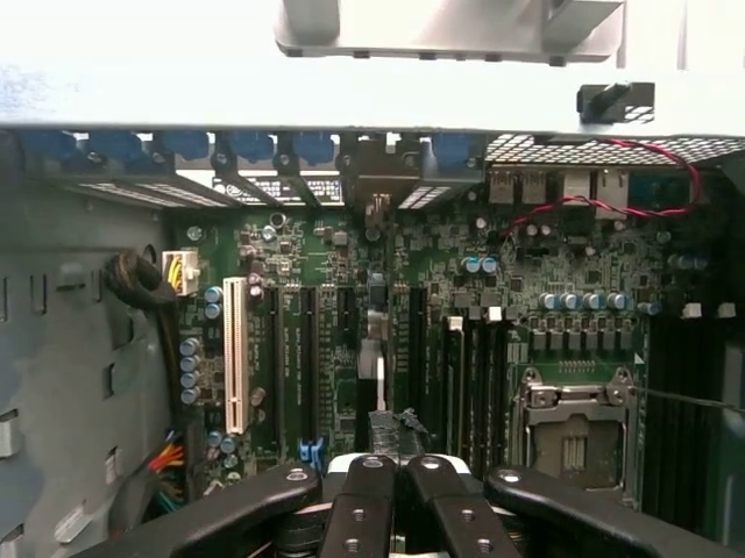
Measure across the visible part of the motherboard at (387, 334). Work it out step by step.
Physical span ≈ 27.3 cm
Edge pixels: (179, 331), (648, 338)
Apparent span = √((648 − 179)² + (338 − 331)²) = 469 px
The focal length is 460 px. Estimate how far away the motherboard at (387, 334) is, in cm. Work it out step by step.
Depth = focal length × physical span / apparent span = 460 × 27.3 / 469 = 26.8 cm
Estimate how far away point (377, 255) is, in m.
0.261
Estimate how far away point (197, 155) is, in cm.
14.3
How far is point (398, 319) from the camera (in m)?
0.261
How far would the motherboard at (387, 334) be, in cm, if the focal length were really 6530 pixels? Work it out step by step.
Depth = focal length × physical span / apparent span = 6530 × 27.3 / 469 = 380.1 cm
